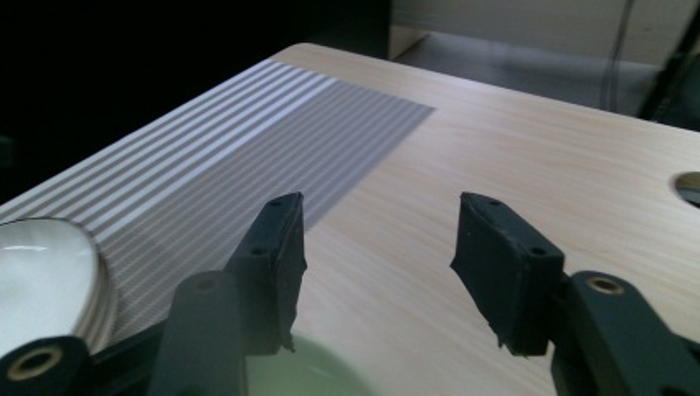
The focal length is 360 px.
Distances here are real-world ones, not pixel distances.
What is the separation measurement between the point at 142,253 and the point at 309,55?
0.385m

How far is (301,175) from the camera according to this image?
0.354 m

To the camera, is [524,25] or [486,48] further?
[486,48]

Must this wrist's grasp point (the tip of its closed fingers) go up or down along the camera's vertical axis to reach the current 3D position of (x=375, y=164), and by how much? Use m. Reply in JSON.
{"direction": "up", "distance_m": 0.041}

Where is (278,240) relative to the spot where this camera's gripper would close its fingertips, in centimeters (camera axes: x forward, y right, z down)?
(-3.4, -2.4, 0.1)

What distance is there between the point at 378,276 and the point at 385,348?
0.053m

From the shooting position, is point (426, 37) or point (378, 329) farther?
point (426, 37)

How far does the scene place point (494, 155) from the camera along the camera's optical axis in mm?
341

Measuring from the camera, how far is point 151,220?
335 mm

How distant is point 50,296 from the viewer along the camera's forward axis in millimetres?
267

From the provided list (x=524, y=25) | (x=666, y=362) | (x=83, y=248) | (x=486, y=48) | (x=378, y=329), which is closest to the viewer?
(x=666, y=362)

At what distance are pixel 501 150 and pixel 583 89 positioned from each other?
1553mm

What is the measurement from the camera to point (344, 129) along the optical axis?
402mm

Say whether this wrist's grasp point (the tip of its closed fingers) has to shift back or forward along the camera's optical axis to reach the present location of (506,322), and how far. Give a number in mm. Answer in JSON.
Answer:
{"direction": "back", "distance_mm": 34}

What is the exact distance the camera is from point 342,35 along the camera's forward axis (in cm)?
149.8

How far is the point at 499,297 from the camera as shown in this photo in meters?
0.081

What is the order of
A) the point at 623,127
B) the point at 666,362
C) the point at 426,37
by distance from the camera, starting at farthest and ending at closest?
the point at 426,37, the point at 623,127, the point at 666,362

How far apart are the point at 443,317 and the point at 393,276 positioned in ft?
0.147

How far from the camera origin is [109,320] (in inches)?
9.04

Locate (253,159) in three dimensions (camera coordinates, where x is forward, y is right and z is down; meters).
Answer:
(0.382, -0.101, -0.041)

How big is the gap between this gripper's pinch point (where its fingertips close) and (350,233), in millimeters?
184

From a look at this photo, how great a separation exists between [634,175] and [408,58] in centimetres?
182.5

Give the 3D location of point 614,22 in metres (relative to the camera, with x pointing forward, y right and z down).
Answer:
(1.149, 0.862, -0.569)

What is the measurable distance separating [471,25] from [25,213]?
1557 millimetres

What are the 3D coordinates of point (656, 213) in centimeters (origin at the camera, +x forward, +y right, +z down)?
(27.3, 23.7, 1.2)

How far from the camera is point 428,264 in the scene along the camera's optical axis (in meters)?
0.265

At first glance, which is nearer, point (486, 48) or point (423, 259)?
point (423, 259)
